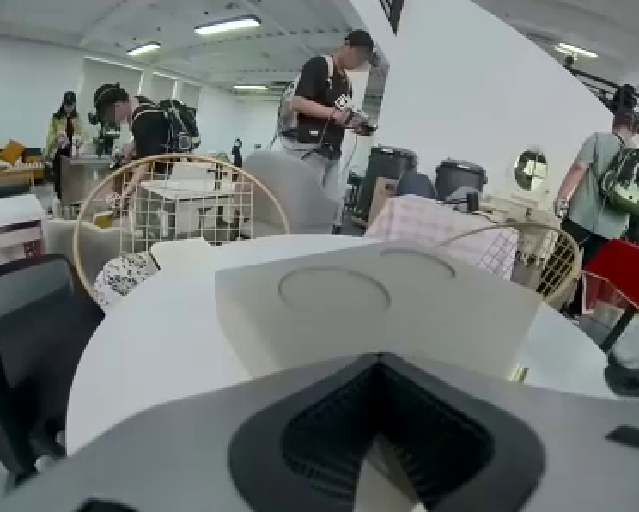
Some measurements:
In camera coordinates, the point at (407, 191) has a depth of 2.345 m.
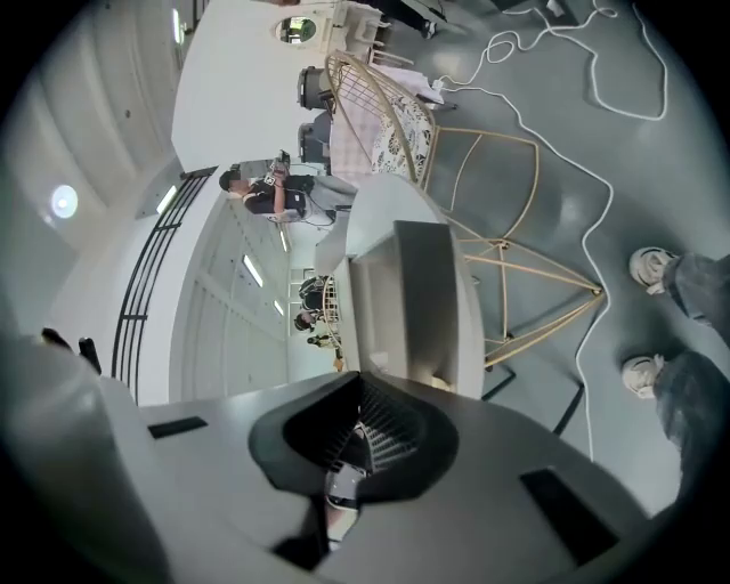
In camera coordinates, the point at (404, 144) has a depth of 0.284 m.
